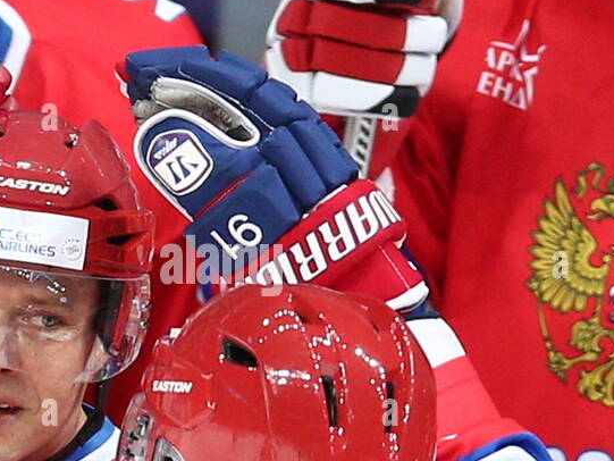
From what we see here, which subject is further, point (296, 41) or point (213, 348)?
point (296, 41)

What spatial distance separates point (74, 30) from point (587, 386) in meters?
1.73

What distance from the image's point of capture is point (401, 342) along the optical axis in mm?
4455

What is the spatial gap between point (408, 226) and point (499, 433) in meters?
1.38

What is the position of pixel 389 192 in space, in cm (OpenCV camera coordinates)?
(13, -6, 646)

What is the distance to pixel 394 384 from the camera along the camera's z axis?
4.32 metres

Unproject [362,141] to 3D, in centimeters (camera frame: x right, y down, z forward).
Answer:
(8, -13, 614)

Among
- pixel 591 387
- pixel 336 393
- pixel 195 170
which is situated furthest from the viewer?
pixel 591 387

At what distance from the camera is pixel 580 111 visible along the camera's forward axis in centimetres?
641

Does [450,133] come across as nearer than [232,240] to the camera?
No

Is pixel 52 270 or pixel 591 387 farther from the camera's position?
pixel 591 387

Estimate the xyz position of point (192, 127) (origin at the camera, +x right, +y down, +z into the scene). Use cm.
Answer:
(-15, -13, 520)

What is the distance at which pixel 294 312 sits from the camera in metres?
4.36

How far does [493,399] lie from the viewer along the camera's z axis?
638 cm

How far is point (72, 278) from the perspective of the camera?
501 cm

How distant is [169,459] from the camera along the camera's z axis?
14.3 ft

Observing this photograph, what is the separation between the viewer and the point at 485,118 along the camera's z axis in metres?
6.48

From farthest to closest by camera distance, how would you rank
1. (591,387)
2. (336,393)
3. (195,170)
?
1. (591,387)
2. (195,170)
3. (336,393)

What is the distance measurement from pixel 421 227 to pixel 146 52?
133 cm

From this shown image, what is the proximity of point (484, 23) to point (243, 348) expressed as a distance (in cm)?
240

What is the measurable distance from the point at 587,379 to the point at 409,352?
73.7 inches

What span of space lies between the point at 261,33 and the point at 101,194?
3.72m

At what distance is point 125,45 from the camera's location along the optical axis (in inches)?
303
